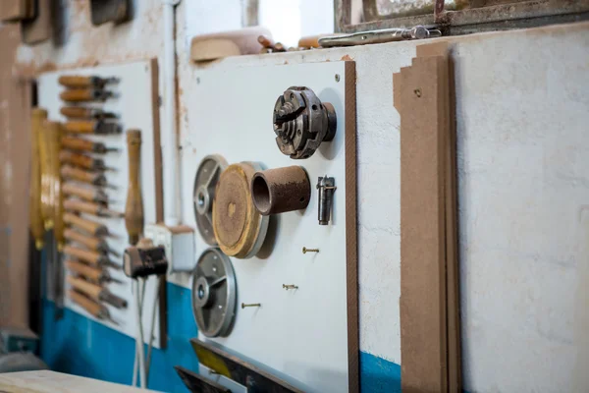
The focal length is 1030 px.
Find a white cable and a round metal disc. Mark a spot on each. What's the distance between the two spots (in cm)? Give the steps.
White cable: at (139, 336), depth ≈ 192.1 cm
Round metal disc: at (214, 294), depth ≈ 178.1 cm
Gap in the image plane ≈ 17.6 cm
Depth gap = 192.1 - 178.1 = 14.0 cm
Total distance = √(gap in the image plane² + depth gap²) = √(17.6² + 14.0²) = 22.5 cm
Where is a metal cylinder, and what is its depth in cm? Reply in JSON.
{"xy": [281, 190], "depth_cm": 154.7}
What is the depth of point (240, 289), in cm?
175.1
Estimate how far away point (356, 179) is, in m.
1.53
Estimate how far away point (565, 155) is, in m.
1.31
